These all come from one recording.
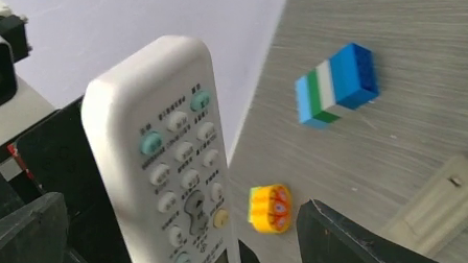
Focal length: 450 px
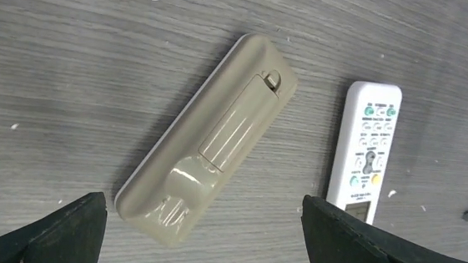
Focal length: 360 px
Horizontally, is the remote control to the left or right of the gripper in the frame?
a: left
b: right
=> b: right
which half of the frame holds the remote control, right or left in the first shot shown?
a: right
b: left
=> b: left
